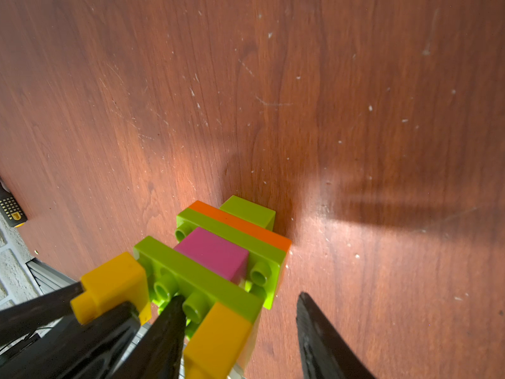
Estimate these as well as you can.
gripper-closest of the pink block and the long lime-green brick at (157, 257): the pink block
jaw tips to the small lime-green brick at (241, 208) forward along the gripper's pointing direction: 5.0 cm
lateral move to align with the small lime-green brick at (241, 208): 0.2 cm to the left
Gripper-view vertical move to the small lime-green brick at (241, 208): up
